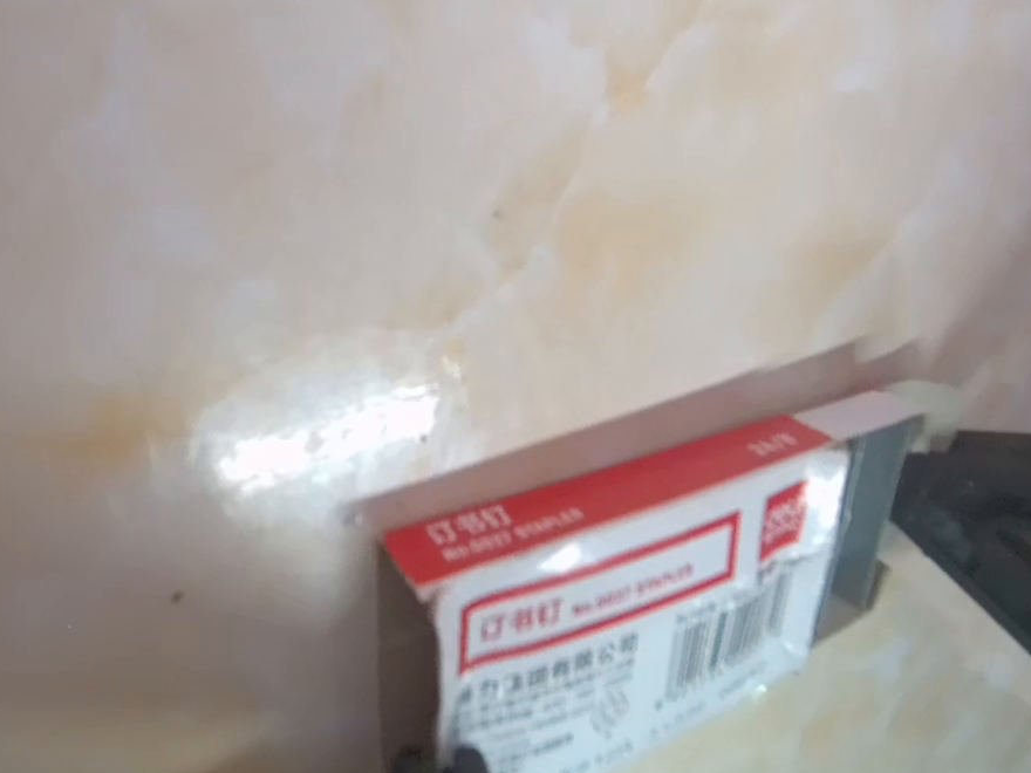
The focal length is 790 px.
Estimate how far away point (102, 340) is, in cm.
7.0
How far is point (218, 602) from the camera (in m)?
0.08
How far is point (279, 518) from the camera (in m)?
0.08
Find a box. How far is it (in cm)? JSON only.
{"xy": [598, 606], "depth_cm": 9.8}
